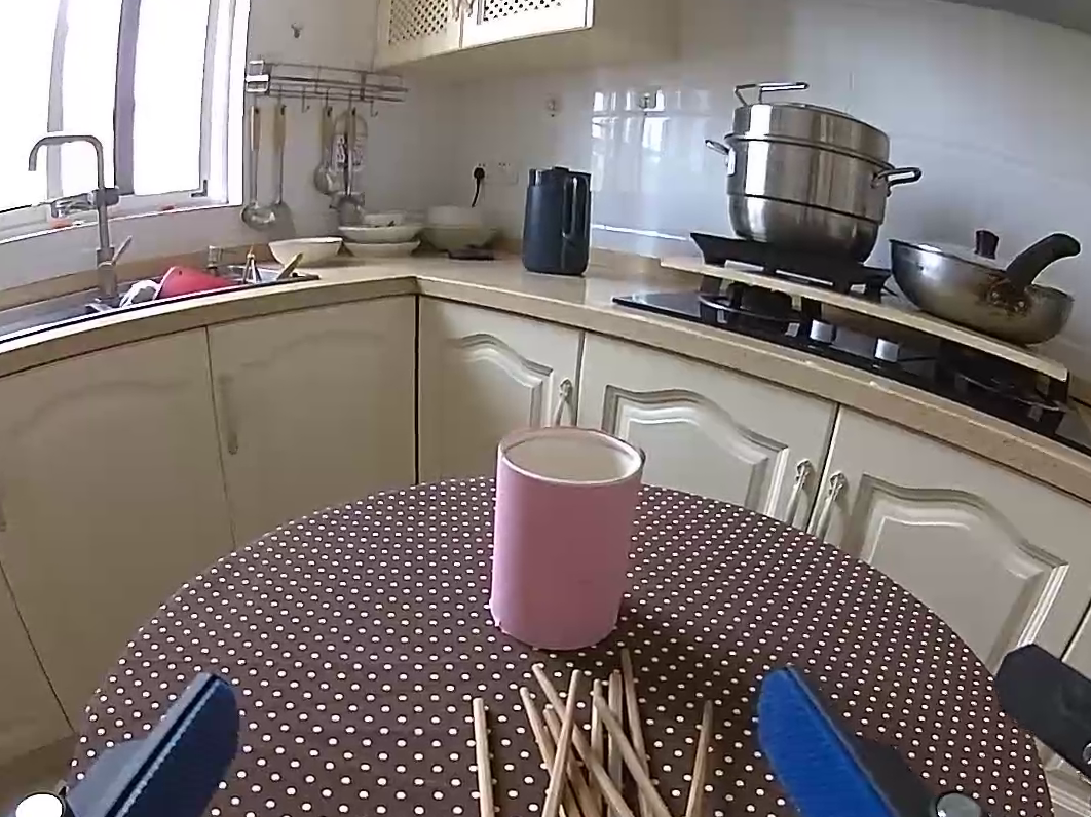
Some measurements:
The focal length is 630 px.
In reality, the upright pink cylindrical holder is 80 millimetres wide.
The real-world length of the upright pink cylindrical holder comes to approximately 135 millimetres.
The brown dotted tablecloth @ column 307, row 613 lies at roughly 387 millimetres from the camera.
